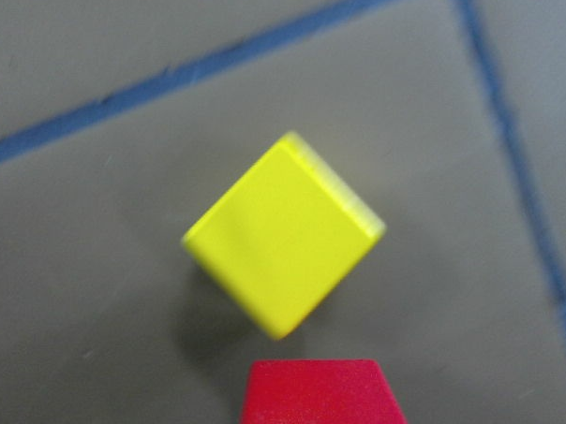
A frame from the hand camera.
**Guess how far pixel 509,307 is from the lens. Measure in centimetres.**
22.9 cm or so.

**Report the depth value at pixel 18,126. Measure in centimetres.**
21.6 cm, roughly.

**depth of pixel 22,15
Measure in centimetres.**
Estimated at 21.9 cm.

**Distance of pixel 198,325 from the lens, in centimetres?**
Depth: 22.1 cm.

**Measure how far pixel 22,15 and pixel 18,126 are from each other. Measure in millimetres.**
Looks like 56 mm.

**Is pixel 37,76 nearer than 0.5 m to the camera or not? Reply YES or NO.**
YES.

